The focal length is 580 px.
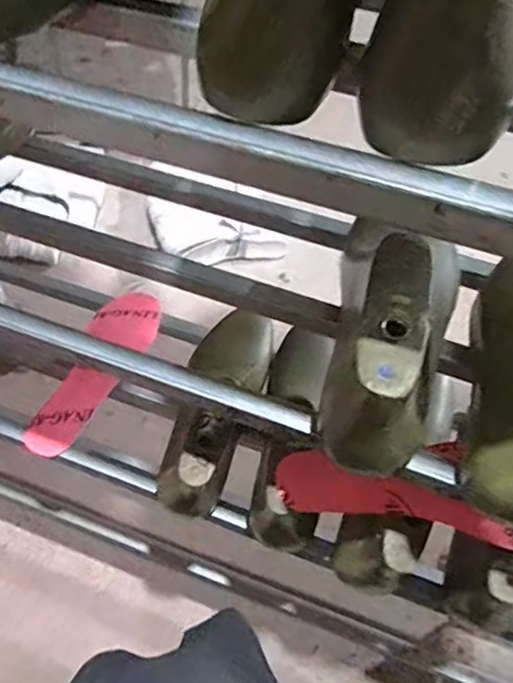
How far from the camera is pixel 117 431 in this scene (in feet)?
3.453

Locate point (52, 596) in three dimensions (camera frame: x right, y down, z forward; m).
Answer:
(-0.315, 0.396, 0.855)

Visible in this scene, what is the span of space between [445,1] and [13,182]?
3.953 feet

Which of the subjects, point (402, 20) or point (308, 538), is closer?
point (402, 20)

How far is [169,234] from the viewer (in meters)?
1.334

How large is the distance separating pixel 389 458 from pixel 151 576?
67.9cm

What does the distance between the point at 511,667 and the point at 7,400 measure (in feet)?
3.170

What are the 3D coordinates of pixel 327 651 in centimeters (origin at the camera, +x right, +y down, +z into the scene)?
(10.4, 46.3, 86.2)

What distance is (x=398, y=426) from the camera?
1.098 ft

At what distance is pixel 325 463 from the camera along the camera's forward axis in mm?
527

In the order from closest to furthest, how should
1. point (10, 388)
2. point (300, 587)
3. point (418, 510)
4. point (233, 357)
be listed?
1. point (418, 510)
2. point (233, 357)
3. point (300, 587)
4. point (10, 388)

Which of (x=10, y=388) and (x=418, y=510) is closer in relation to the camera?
(x=418, y=510)

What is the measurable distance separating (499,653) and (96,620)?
601mm

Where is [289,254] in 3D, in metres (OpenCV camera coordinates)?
(0.074, -0.202, 1.362)

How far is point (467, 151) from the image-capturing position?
247 mm

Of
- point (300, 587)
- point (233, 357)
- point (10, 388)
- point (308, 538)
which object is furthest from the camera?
point (10, 388)

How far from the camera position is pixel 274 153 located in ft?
0.825

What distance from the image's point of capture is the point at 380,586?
0.514 meters

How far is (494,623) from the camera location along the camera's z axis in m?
0.513

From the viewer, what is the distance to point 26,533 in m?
0.902

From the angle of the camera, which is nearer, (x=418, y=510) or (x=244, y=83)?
(x=244, y=83)

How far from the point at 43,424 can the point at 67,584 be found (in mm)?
396

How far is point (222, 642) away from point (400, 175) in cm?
50.1
